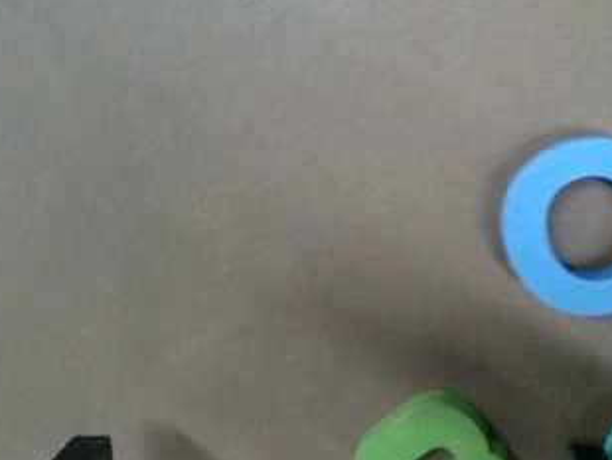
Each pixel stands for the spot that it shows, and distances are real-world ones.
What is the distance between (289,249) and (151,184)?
31mm

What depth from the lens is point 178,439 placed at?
166 mm

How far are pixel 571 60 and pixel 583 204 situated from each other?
0.027 m

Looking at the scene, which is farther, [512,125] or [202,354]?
[202,354]

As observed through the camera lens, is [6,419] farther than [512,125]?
Yes

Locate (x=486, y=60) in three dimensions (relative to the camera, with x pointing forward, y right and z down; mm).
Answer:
(139, 34, -32)

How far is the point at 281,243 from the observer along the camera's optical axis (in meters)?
0.154

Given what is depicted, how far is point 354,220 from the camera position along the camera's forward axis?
0.150 metres

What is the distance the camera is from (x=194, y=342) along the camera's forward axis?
0.162 metres

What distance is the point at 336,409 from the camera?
156 millimetres

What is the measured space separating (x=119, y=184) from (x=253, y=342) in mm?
42

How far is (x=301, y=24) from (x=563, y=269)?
0.222 feet

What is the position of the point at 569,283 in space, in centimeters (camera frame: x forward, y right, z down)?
(13.5, 4.8, 1.0)

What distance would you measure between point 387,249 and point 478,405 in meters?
0.036

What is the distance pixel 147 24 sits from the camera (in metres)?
0.154

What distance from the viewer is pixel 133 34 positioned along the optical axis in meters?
0.155

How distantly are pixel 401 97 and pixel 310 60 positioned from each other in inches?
0.75

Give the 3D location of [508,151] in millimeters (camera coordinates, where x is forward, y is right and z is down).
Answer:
(141, 38, -15)

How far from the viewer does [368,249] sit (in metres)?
0.150

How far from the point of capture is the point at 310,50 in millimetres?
147
